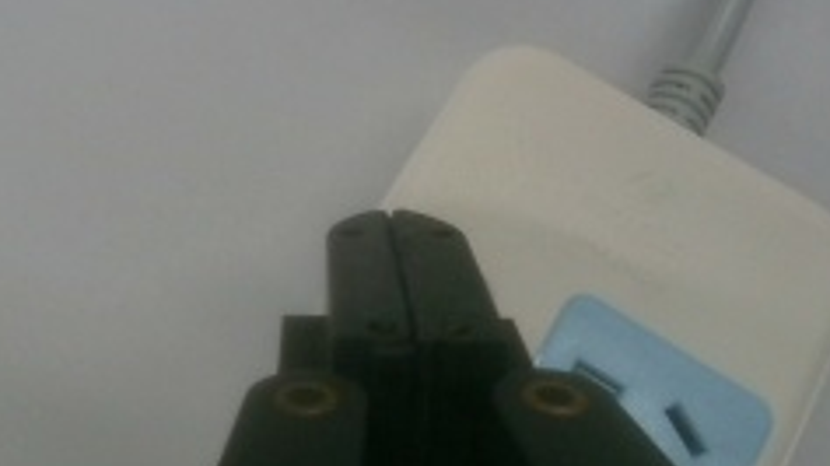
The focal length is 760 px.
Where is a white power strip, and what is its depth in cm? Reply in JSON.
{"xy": [604, 208], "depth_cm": 11.6}
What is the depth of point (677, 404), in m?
0.109
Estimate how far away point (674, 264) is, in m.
0.114
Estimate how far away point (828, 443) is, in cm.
13.8
